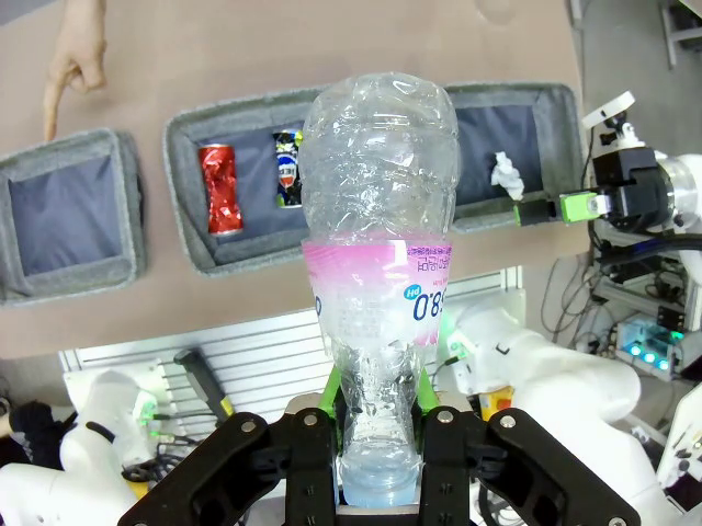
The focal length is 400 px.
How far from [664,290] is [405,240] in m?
2.29

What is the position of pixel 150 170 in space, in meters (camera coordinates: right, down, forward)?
(-0.305, -0.146, 0.525)

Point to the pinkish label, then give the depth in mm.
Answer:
(378, 279), 108 mm

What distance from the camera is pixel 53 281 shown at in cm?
51.0

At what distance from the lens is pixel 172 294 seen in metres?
0.57

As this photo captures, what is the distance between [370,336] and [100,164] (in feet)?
1.88

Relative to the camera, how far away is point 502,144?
0.64m

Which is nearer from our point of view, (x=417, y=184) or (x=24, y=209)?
(x=417, y=184)

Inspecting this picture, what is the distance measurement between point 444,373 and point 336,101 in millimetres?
827

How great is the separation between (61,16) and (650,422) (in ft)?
12.55

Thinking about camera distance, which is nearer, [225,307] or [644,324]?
[225,307]

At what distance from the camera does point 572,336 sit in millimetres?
1910

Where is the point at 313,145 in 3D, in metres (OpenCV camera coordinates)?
(-0.013, -0.037, 0.115)

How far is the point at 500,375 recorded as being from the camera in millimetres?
723

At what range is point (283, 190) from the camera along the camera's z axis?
53.1cm

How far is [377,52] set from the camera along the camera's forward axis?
1.843ft

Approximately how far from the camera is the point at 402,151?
0.11 m

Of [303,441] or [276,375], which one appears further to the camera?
[276,375]
